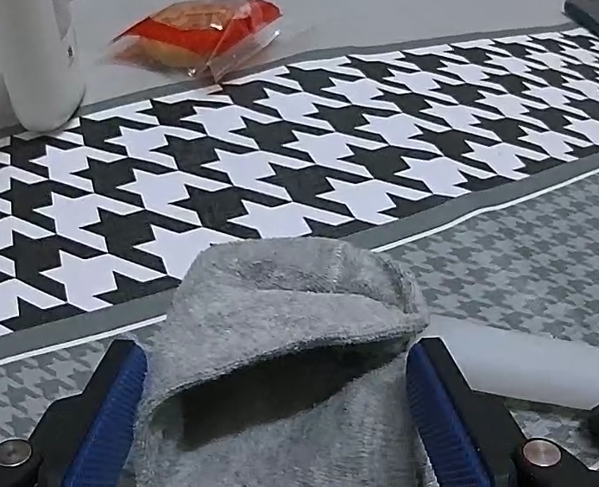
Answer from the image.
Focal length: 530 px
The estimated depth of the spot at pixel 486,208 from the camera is 206 mm.
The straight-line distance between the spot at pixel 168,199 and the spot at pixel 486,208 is 127 mm.
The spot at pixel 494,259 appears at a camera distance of 188 mm.
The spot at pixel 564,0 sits 382 mm from the camera.
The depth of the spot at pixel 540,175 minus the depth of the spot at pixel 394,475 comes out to 107 mm.
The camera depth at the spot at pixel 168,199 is 203 mm.
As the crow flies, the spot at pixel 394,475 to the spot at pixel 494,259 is 100 mm.
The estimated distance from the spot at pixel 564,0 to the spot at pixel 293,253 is 387 mm.
